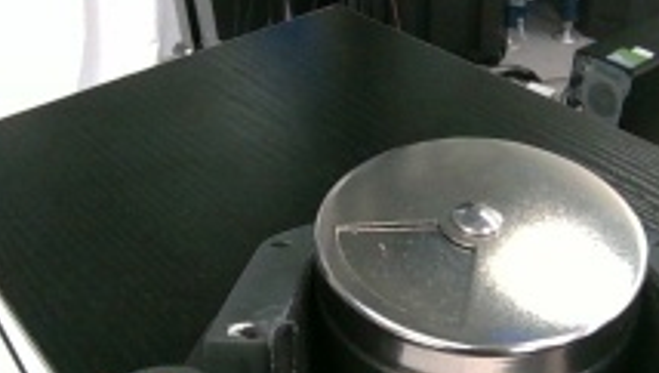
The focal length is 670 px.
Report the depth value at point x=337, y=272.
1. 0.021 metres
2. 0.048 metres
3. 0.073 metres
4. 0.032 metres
3
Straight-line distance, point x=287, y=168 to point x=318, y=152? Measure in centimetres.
1.3 centimetres
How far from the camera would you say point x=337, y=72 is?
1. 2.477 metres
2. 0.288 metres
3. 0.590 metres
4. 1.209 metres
2
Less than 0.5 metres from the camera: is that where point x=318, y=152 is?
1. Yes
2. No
1
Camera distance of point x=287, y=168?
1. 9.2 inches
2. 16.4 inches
1
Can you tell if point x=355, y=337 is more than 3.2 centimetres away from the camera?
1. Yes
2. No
1
